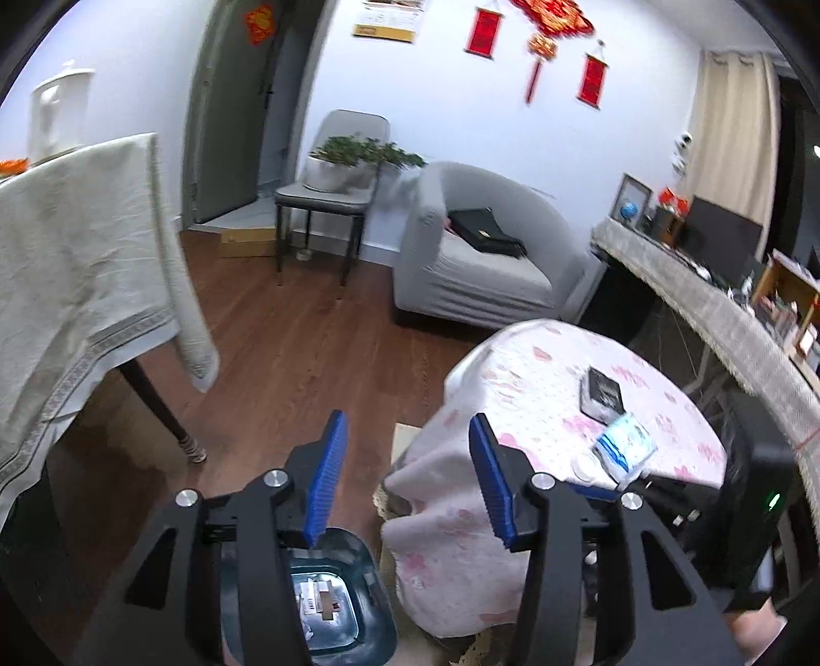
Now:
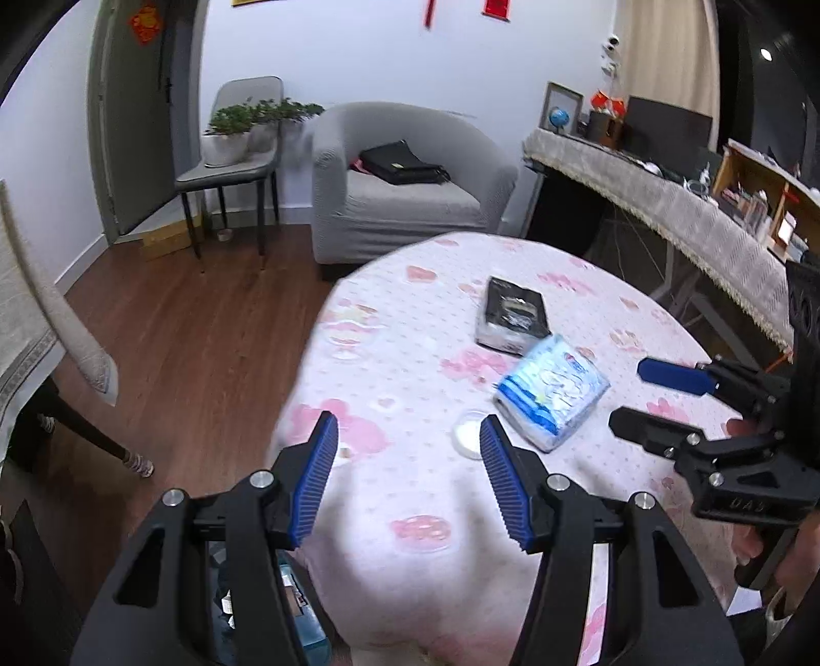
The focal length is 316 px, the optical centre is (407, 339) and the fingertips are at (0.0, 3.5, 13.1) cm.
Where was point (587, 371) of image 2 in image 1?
[646, 438]
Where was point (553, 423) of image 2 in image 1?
[626, 465]
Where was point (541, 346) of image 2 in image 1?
[622, 419]
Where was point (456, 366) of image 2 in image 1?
[570, 424]
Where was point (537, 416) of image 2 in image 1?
[618, 460]
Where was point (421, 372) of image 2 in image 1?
[552, 424]
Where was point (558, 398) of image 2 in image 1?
[630, 451]
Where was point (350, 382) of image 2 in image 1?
[514, 424]
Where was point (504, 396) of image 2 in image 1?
[601, 446]
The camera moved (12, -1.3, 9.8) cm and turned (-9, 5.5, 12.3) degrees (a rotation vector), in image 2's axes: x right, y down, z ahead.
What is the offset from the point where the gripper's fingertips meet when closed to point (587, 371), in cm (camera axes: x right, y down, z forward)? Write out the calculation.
In image 1: (646, 438)
Lens distortion: too large to triangulate
Depth ≈ 19.0 cm
Right of the camera ≈ 12.3 cm
Down from the camera ≈ 2.2 cm
From the fingertips = (right, down, depth) - fingertips = (12.3, 2.2, 19.0) - (0.0, 3.5, 13.1) = (12.3, -1.3, 5.9) cm
Between the fingers? no
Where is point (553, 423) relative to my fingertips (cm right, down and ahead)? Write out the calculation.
In image 1: (626, 465)
Lens distortion: too large to triangulate
Depth ≈ 17.0 cm
Right of the camera ≈ 8.7 cm
Down from the camera ≈ 5.0 cm
From the fingertips = (right, down, depth) - fingertips = (8.7, 5.0, 17.0) - (0.0, 3.5, 13.1) = (8.7, 1.5, 3.9) cm
Between the fingers? no
